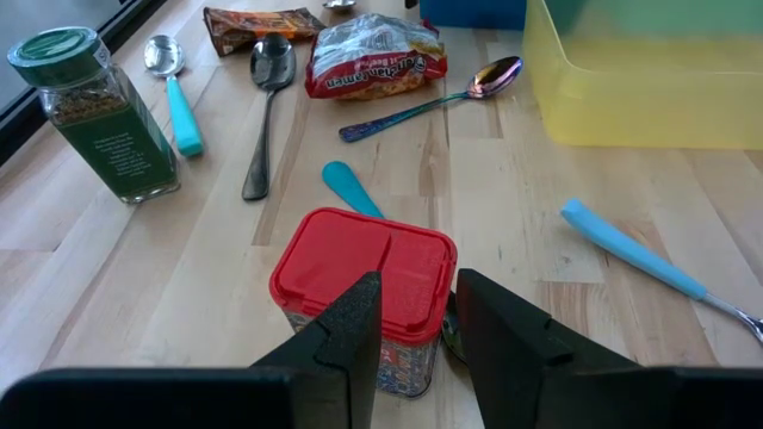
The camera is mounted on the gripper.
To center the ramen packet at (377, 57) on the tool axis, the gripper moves 2 cm to the left and 7 cm up.
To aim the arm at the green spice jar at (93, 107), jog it 18 cm to the left and 4 cm up.
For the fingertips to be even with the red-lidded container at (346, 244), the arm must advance 4 cm.
